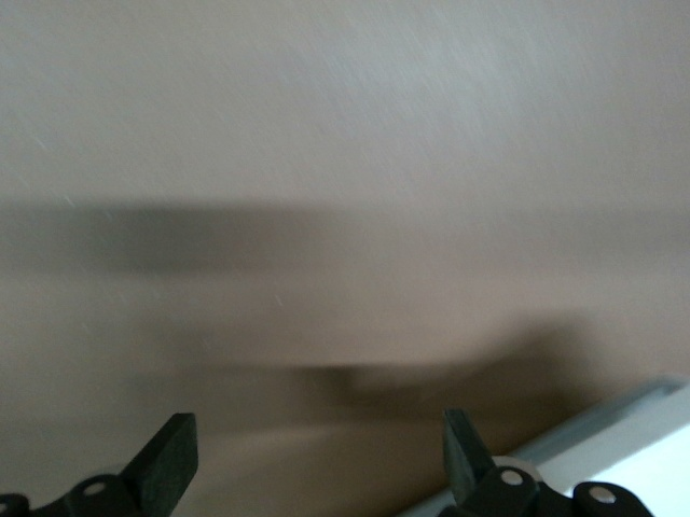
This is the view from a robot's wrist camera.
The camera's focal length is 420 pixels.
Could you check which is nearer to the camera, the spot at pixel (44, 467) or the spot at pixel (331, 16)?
The spot at pixel (331, 16)
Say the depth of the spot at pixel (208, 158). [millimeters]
About 170 millimeters
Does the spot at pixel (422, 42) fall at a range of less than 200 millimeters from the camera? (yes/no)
Yes
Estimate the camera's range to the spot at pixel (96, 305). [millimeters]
About 181 millimeters
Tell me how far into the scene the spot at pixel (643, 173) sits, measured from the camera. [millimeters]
About 189 millimeters
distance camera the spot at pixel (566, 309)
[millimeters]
About 203 millimeters
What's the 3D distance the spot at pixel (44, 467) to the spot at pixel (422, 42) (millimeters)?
About 259 millimeters
